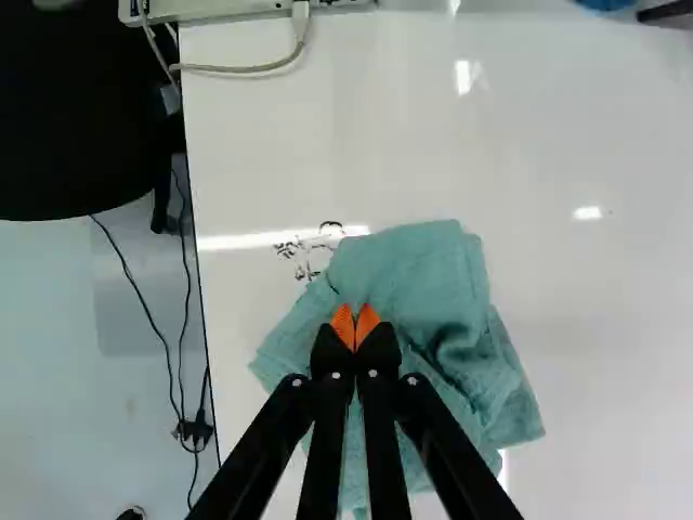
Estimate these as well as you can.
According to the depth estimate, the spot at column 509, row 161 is 0.223 m from the camera.
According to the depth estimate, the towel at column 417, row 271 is 0.200 m from the camera.
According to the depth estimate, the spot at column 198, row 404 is 0.993 m from the camera.
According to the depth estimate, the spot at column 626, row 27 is 0.224 m from the camera.
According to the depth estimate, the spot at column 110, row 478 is 0.991 m from the camera.
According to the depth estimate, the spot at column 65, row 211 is 0.526 m from the camera.
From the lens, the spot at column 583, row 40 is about 0.224 m away.
